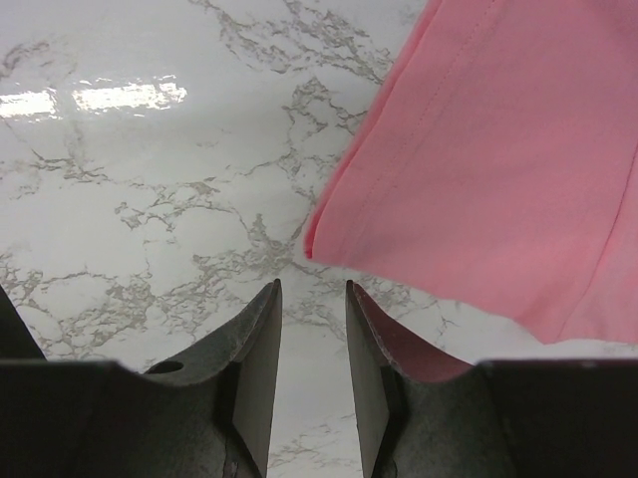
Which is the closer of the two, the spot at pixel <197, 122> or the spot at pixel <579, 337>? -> spot at pixel <197, 122>
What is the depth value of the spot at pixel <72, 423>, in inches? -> 1.2
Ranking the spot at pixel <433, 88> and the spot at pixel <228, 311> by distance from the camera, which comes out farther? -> spot at pixel <228, 311>
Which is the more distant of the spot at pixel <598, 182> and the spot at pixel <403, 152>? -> spot at pixel <598, 182>
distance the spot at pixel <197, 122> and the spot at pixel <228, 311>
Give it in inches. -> 3.7
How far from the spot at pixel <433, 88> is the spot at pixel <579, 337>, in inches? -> 8.4
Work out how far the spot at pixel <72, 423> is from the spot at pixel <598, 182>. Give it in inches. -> 9.3
